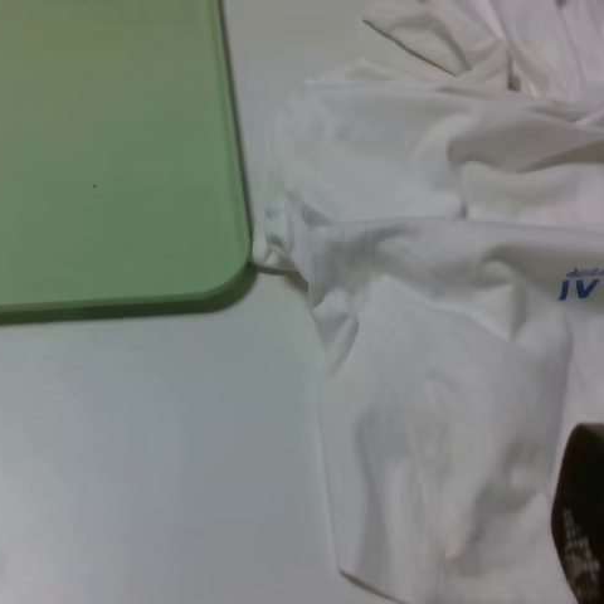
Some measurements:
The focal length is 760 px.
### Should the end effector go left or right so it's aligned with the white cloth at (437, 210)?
right

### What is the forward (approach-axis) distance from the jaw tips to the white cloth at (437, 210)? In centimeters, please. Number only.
34.7

